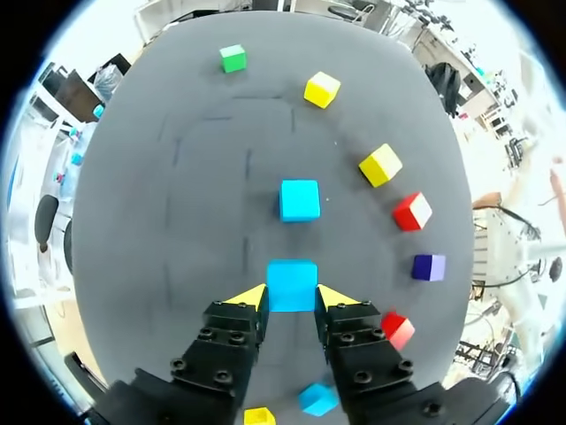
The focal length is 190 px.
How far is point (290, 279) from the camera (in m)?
0.10
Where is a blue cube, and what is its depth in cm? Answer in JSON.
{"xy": [299, 203], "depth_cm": 14.7}
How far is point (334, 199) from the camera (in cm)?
18.4
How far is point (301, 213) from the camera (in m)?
0.15
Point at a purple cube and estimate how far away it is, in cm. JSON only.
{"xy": [429, 266], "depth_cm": 16.0}
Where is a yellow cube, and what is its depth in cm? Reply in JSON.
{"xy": [321, 88], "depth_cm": 17.1}
